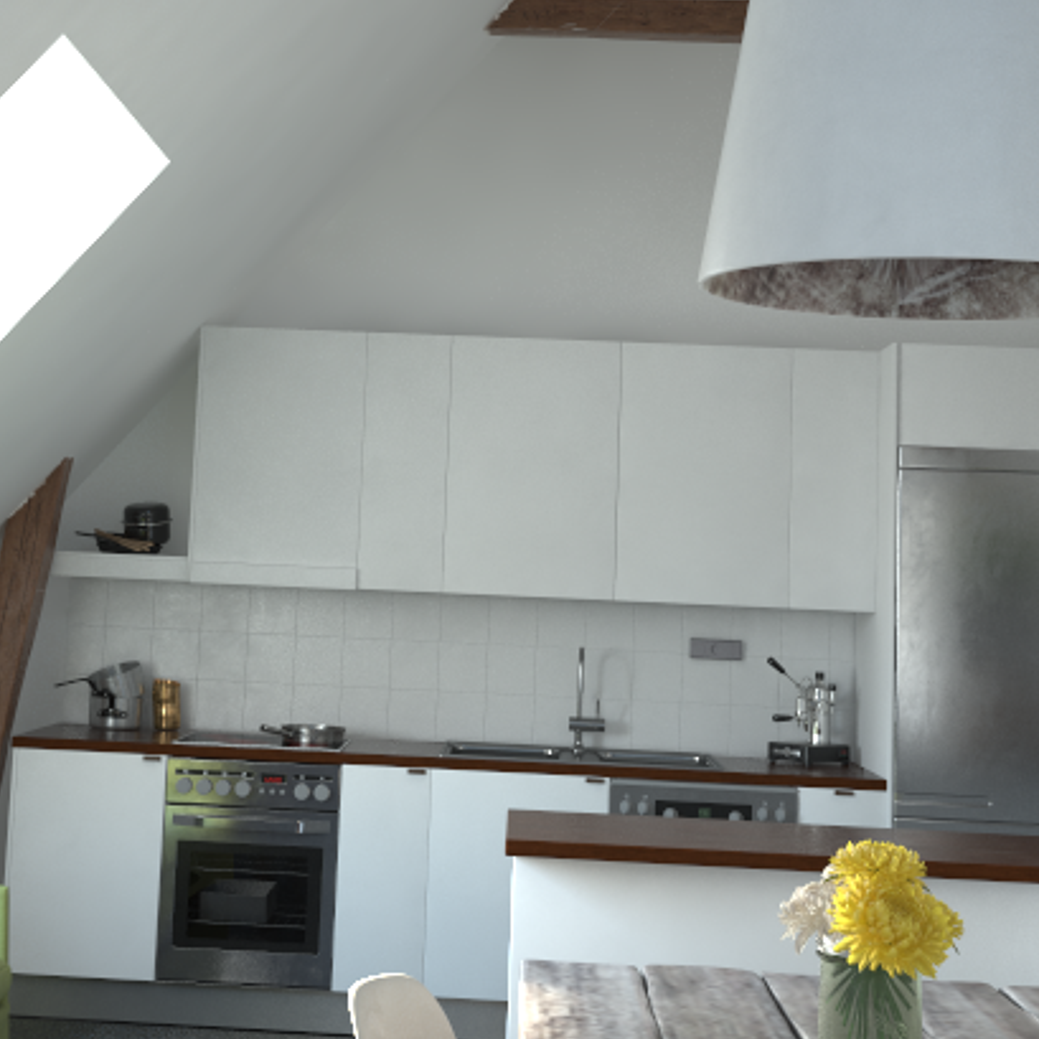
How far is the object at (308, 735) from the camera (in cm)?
793.4
